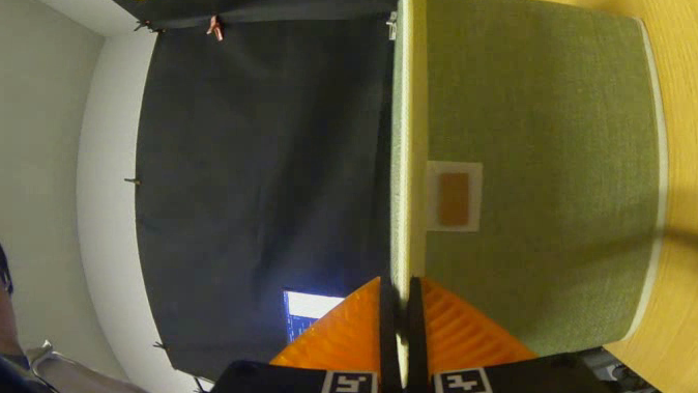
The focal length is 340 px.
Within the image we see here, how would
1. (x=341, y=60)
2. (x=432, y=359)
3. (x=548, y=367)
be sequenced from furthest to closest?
(x=341, y=60)
(x=432, y=359)
(x=548, y=367)

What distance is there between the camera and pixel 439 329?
0.10 metres

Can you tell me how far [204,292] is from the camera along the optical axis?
1.24 m

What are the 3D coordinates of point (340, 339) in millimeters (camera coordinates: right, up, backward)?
(-5, -54, -103)

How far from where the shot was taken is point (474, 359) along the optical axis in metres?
0.09

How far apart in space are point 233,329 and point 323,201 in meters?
0.73

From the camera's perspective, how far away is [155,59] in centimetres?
134.2

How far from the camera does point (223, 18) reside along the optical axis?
1.20 metres

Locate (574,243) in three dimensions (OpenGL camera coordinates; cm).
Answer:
(12.5, -3.6, -16.2)

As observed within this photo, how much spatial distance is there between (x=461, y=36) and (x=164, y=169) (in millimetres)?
1414

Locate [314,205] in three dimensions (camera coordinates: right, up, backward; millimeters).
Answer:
(-113, -37, -1097)

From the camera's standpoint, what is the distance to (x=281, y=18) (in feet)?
3.69

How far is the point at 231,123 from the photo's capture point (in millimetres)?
1188

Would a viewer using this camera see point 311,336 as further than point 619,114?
No

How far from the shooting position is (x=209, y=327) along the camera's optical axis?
124.7 centimetres

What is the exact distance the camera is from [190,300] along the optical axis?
1.26 m

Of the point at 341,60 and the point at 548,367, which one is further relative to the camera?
the point at 341,60

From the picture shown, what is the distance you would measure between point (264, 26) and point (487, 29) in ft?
4.13

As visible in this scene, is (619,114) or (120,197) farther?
(120,197)

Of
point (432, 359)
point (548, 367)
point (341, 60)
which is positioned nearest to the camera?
point (548, 367)

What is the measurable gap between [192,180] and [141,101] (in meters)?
0.58

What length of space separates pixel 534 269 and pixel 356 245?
91.0 centimetres

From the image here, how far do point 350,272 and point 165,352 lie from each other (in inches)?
46.72
